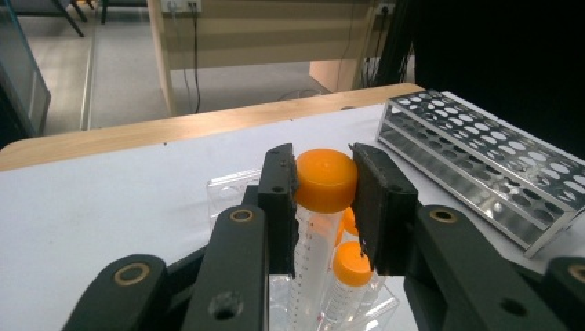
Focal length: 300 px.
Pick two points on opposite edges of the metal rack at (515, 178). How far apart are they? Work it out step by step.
Actual size ≈ 23.9 cm
Edges: (409, 95), (570, 222)
Size in pixels = √((570 - 409)² + (222 - 95)²) = 205 px
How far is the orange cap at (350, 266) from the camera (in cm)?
14.3
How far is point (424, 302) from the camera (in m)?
0.07
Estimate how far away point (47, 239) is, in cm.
27.7
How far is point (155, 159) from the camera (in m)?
0.38
